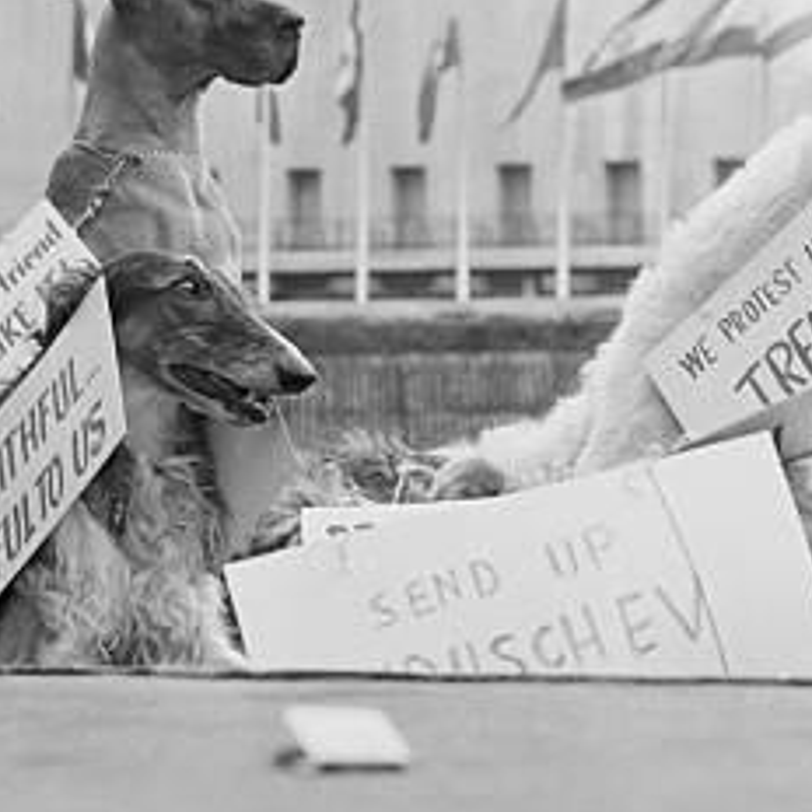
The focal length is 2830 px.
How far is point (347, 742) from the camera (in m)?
1.763
